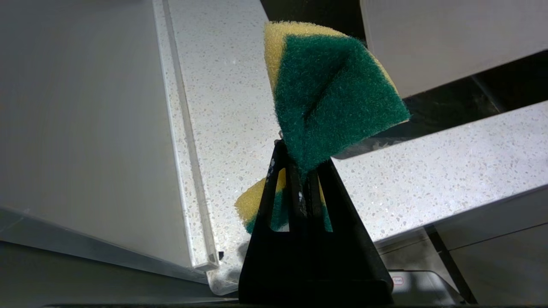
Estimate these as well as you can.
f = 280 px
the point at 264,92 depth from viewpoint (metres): 0.39
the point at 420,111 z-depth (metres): 0.36
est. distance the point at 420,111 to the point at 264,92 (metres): 0.21
